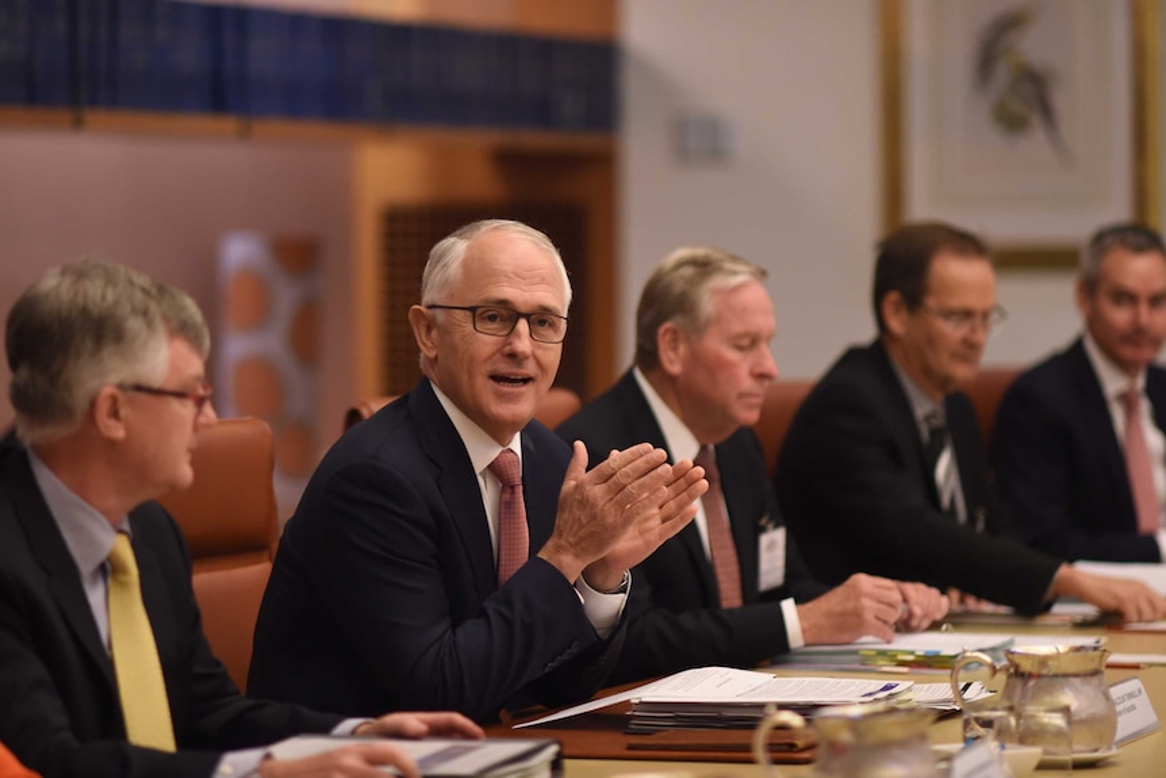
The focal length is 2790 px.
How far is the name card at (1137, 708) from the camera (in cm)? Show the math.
Endpoints: (1117, 682), (1139, 738)
True size: about 8.2 cm
Size in the image = sqrt((1139 - 1117)^2 + (738 - 682)^2) = 60 px
Distance from the camera = focal length * true size / size in the image = 2790 * 8.2 / 60 = 381.3 cm
